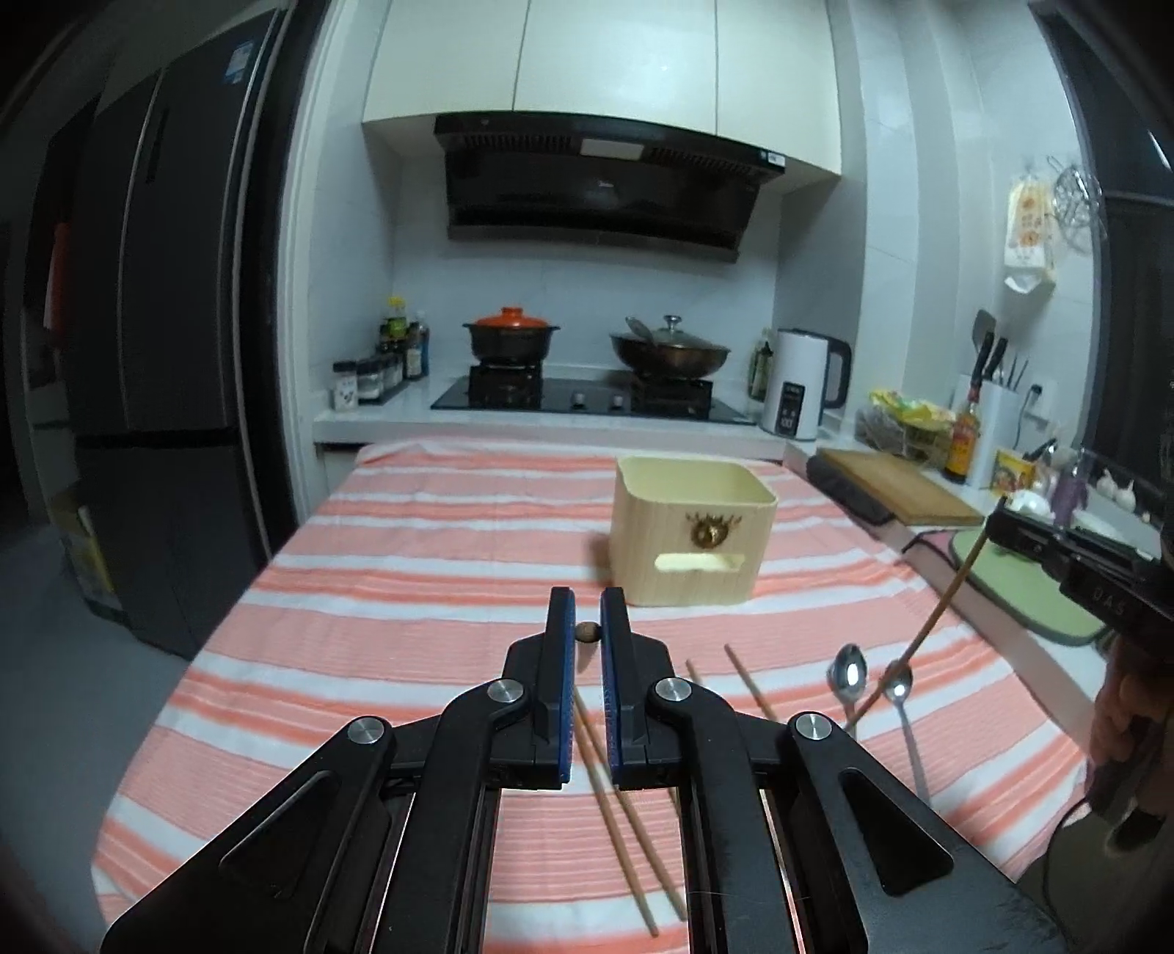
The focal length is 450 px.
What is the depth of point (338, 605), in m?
0.410
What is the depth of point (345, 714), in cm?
29.0
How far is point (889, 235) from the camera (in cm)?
83.5
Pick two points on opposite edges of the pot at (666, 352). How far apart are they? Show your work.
Physical size ≈ 29.1 cm
Opposite edges: (612, 344), (727, 348)
Size in pixels = sqrt((727 - 612)^2 + (348 - 344)^2) = 115 px
